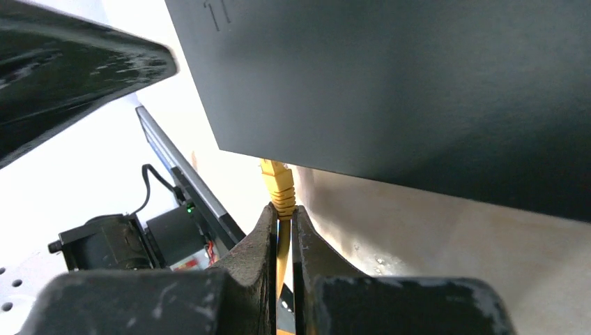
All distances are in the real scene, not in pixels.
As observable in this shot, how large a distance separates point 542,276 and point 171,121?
35.4cm

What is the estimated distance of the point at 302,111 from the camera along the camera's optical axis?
0.090 metres

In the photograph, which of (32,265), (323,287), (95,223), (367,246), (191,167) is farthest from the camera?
(191,167)

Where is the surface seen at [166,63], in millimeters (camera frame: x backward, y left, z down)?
(-109, 47, -39)

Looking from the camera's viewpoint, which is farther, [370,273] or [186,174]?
[186,174]

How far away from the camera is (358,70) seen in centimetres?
6.8

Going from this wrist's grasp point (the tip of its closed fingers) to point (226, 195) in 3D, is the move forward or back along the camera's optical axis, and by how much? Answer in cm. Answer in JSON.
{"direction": "forward", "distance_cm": 12.7}

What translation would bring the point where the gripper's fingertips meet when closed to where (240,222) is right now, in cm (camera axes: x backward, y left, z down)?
(-12.8, 4.7, 2.8)

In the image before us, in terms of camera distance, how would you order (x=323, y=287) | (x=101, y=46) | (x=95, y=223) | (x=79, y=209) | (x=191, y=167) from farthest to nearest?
(x=79, y=209)
(x=191, y=167)
(x=95, y=223)
(x=101, y=46)
(x=323, y=287)

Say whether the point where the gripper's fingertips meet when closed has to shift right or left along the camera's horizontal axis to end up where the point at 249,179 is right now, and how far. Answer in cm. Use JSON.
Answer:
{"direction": "left", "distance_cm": 2.8}

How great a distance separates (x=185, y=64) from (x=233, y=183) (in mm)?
97

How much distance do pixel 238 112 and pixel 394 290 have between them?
0.098 metres

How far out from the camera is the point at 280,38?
8.1 centimetres

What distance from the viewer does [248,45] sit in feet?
0.306

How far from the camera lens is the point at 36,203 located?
544mm

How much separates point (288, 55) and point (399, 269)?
8.4cm

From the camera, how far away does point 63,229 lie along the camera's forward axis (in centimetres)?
58.8

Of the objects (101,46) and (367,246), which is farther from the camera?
(367,246)

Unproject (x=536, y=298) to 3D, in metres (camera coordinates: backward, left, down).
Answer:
(-0.071, -0.058, 0.031)

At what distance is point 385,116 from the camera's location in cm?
6.9

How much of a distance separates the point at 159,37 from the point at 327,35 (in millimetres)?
234

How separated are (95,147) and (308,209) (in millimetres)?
567

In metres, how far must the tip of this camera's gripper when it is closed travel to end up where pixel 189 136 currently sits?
0.193

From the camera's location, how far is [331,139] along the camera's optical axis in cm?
8.6

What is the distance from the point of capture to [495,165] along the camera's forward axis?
0.056m

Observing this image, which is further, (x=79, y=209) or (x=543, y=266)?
(x=79, y=209)

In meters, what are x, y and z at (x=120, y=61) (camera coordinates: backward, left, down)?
(-0.099, 0.058, -0.036)
